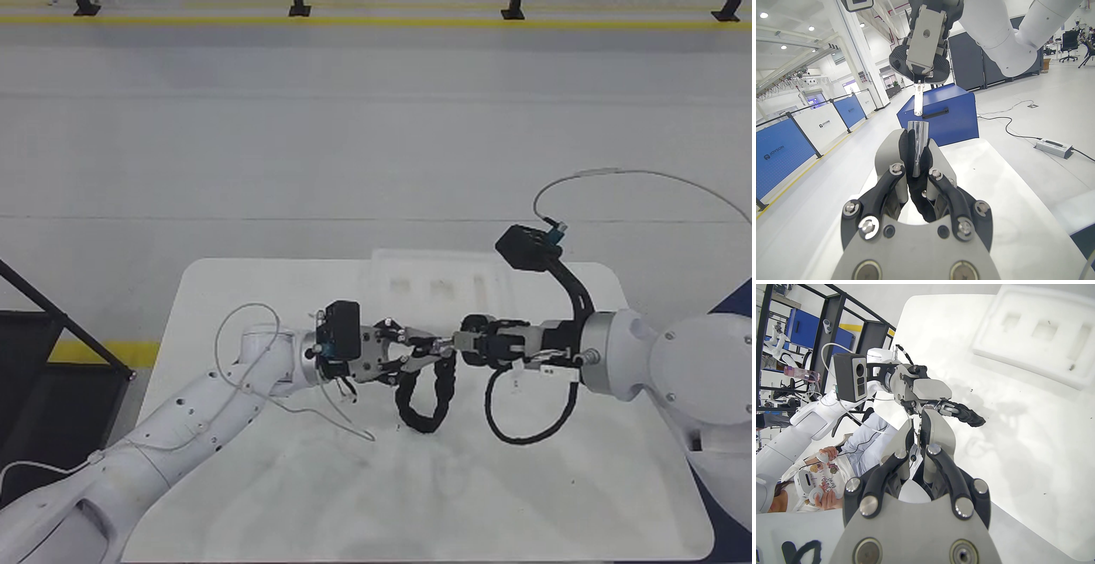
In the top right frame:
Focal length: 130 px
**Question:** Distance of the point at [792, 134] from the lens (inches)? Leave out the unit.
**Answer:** 108.3

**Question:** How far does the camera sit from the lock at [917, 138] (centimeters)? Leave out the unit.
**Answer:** 11.7

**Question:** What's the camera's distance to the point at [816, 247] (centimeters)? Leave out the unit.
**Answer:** 99.4

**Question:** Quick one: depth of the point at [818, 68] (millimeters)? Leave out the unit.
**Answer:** 5306

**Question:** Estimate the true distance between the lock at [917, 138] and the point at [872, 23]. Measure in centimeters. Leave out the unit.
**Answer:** 722.5

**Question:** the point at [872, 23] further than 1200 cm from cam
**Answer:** No

